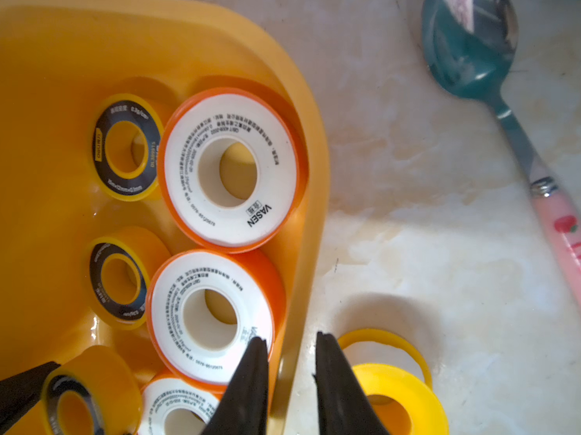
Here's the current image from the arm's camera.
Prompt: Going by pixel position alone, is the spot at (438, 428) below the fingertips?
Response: yes

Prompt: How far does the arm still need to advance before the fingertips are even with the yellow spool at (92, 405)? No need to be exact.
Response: 15 millimeters

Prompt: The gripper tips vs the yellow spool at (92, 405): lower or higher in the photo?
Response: higher

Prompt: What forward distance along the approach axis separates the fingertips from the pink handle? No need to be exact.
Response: 33 millimeters

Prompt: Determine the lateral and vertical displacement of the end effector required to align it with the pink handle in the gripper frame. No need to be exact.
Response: right 114 millimeters / up 30 millimeters

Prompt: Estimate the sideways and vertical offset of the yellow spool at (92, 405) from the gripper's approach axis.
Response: left 104 millimeters / down 62 millimeters

